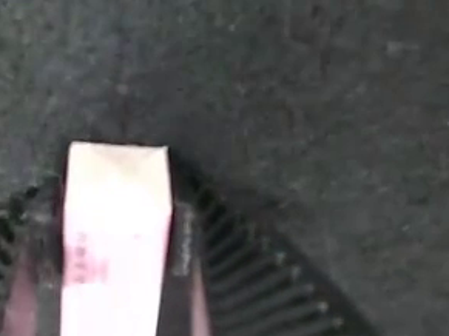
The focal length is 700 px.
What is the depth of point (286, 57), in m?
0.102
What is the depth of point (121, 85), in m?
0.108
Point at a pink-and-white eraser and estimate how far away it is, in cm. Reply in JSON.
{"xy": [110, 298], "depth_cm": 12.4}
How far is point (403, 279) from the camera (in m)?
0.121
